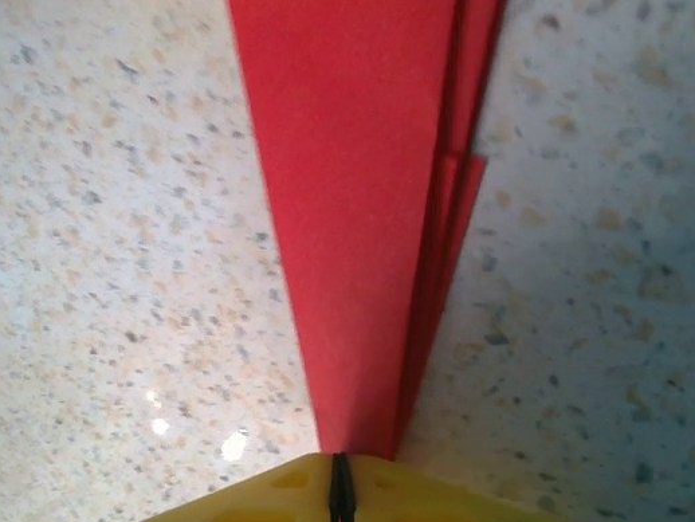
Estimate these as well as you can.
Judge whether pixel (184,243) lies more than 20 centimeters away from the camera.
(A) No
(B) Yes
A
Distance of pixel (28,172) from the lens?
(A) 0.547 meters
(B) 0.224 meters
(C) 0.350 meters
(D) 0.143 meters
D
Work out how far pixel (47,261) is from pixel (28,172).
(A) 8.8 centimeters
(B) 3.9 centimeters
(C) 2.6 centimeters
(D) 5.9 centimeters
C
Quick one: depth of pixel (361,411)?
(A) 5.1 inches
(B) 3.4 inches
B
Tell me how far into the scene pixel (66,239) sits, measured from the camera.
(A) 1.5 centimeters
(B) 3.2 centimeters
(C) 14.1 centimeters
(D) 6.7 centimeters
C
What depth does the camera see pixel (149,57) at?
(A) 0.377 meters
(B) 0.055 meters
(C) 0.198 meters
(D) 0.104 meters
D
